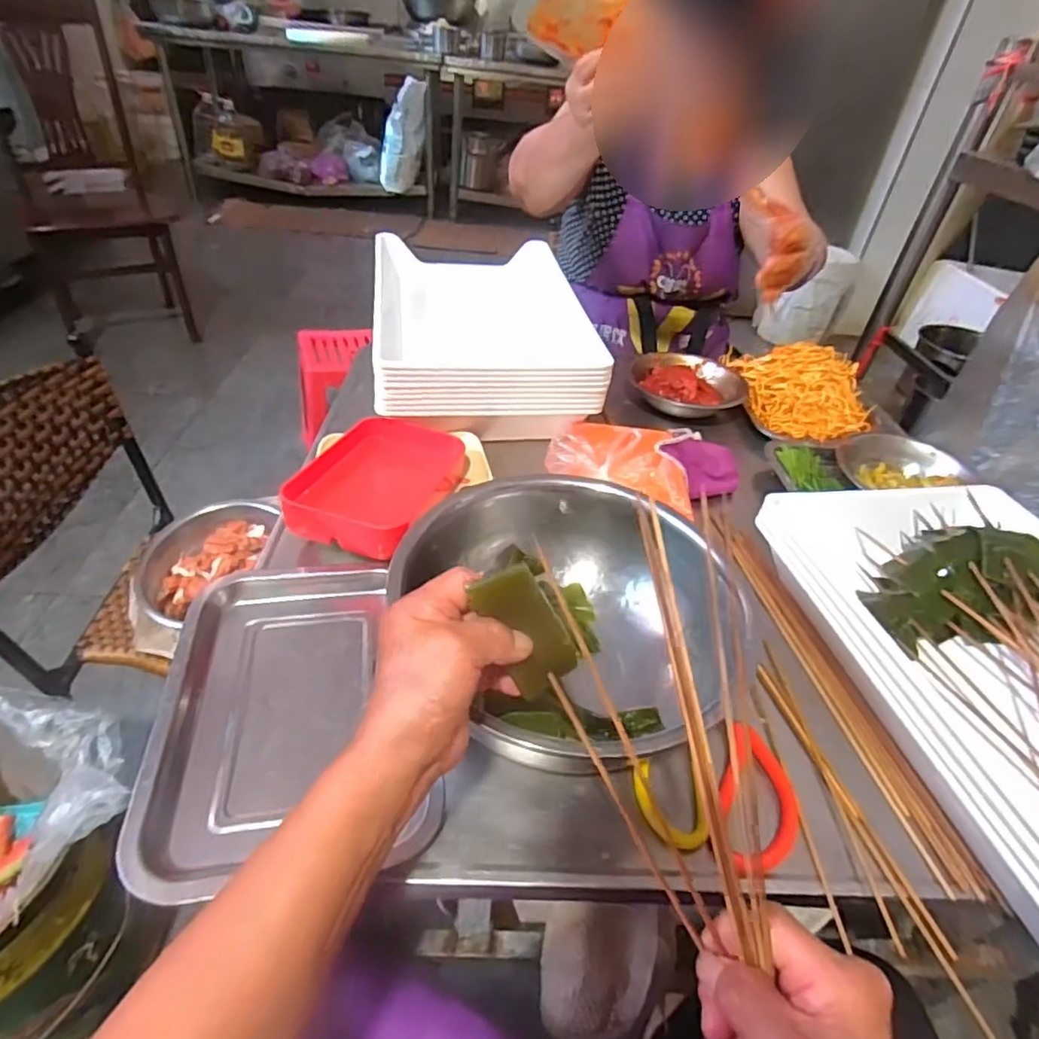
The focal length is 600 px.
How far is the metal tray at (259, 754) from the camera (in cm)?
44.7
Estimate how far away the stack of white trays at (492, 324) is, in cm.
80.5
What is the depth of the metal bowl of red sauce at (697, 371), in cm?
85.6
